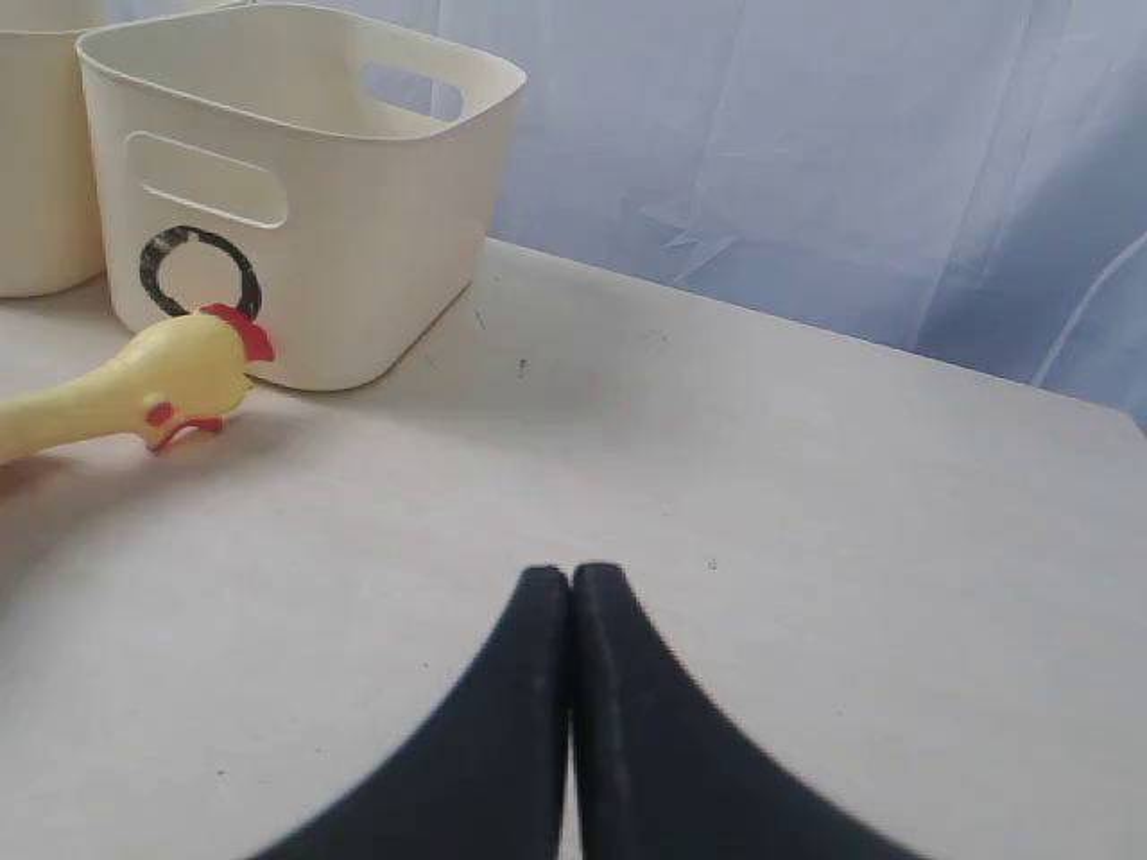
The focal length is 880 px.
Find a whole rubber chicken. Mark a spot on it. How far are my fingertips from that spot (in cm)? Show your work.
Where the fingertips would meet: at (568, 627), depth ≈ 12.0 cm
Whole rubber chicken: at (176, 377), depth ≈ 37.8 cm
Ahead = object depth − fingertip depth = 37.8 − 12.0 = 25.8 cm
Right of the fingertips ≈ -16.8 cm
Down from the fingertips ≈ -3.9 cm
Distance = √(ahead² + right² + down²) = √(25.8² + (-16.8)² + (-3.9)²) = 31.0 cm
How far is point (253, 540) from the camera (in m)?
0.362
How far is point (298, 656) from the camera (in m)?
0.318
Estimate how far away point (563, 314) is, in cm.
59.7
